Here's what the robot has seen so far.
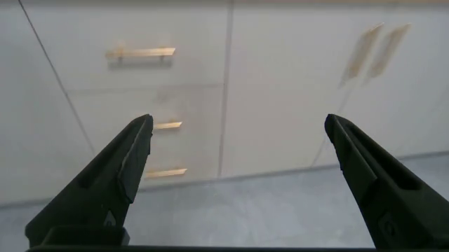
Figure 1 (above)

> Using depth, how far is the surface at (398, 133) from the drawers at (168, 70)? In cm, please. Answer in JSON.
{"value_cm": 104.6}
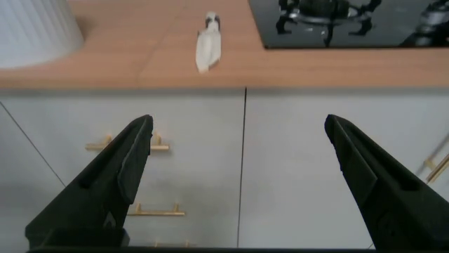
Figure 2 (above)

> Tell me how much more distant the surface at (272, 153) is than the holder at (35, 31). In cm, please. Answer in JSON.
{"value_cm": 13.2}
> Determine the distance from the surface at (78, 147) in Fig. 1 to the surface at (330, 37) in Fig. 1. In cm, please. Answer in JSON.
{"value_cm": 80.9}
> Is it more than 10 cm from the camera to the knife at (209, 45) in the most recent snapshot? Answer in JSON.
{"value": true}
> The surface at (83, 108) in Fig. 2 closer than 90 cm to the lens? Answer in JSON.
{"value": true}
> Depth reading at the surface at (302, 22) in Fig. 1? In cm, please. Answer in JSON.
{"value_cm": 56.5}
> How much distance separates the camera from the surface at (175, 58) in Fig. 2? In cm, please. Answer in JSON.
{"value_cm": 35.1}
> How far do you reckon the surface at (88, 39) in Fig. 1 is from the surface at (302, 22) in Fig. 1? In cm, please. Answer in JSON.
{"value_cm": 50.2}
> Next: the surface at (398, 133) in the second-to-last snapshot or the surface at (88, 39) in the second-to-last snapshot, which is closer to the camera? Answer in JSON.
{"value": "surface at (88, 39) in the second-to-last snapshot"}
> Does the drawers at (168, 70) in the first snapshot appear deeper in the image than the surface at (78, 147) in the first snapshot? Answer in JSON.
{"value": false}
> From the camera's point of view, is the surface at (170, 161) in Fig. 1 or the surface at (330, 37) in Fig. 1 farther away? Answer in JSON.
{"value": "surface at (170, 161) in Fig. 1"}
